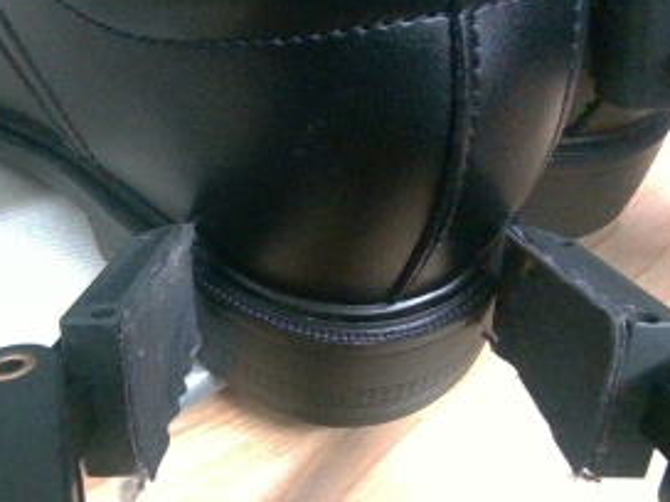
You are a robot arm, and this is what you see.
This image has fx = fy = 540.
How do the spot at pixel (602, 124) and the spot at pixel (198, 116) compare, which is closer to the camera?
Answer: The spot at pixel (198, 116).
Using depth, how far is the spot at pixel (506, 104) from the spot at pixel (624, 227)?
Answer: 123 mm.
What's nearer the camera in this picture, the spot at pixel (594, 168) or the spot at pixel (447, 220)?
Answer: The spot at pixel (447, 220).
what depth is the spot at pixel (506, 104) at
Answer: 88 mm.
Do you think the spot at pixel (624, 227) or the spot at pixel (43, 348) is closer to the camera?
Answer: The spot at pixel (43, 348).
